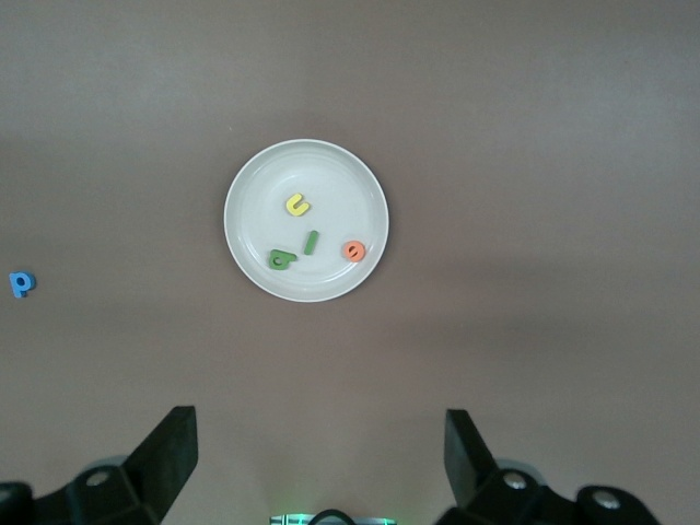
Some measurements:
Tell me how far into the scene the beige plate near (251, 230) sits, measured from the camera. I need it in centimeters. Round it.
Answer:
53
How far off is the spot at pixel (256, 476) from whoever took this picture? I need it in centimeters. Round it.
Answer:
63
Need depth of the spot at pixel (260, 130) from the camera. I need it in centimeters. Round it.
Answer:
51
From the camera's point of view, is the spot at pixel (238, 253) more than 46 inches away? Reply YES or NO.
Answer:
NO.
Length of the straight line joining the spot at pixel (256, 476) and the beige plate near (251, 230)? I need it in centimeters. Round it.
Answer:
37
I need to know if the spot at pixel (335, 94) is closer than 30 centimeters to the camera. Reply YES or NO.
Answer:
NO.
